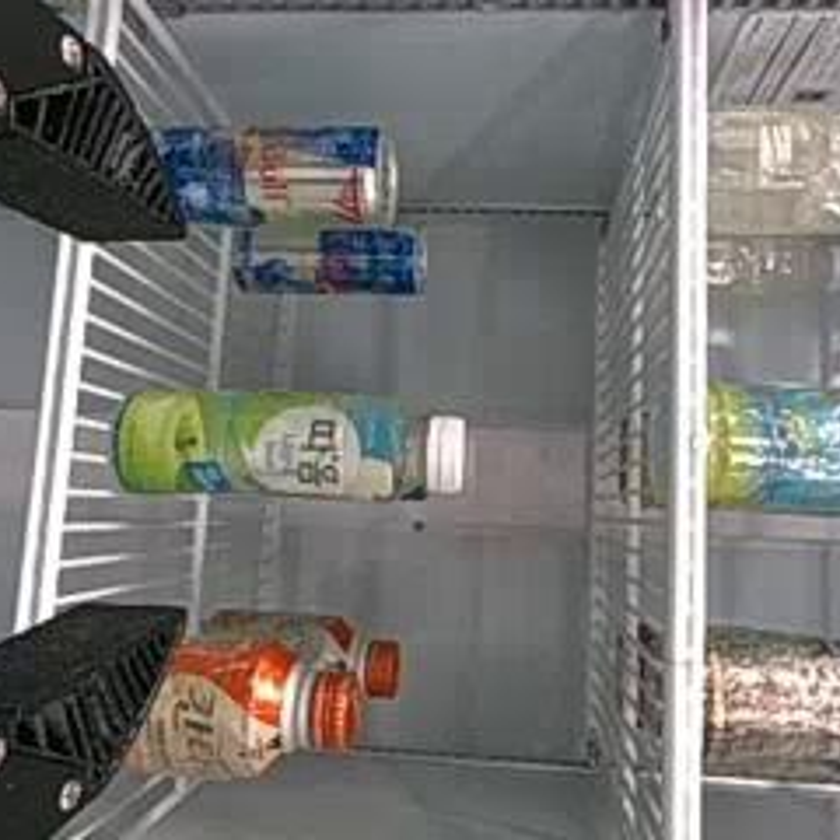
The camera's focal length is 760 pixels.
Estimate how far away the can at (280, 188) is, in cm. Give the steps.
Real size ≈ 4.7 cm
Edges: (280, 127), (280, 222)
Size in the image = 222 - 127 = 95 px
Depth = focal length × real size / size in the image = 760 × 4.7 / 95 = 37.6 cm
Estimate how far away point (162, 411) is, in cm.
38.8
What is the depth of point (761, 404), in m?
0.37
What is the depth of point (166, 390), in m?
0.40
